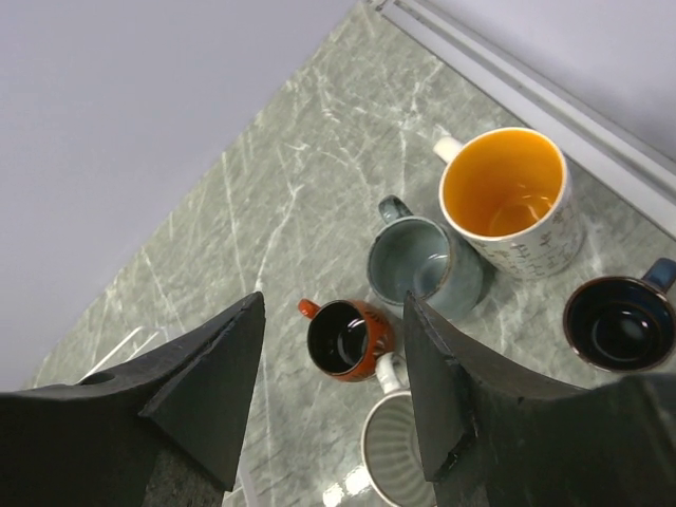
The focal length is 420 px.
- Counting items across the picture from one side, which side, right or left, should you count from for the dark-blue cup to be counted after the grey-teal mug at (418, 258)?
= left
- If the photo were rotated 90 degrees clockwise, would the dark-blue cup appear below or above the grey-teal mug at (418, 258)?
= below
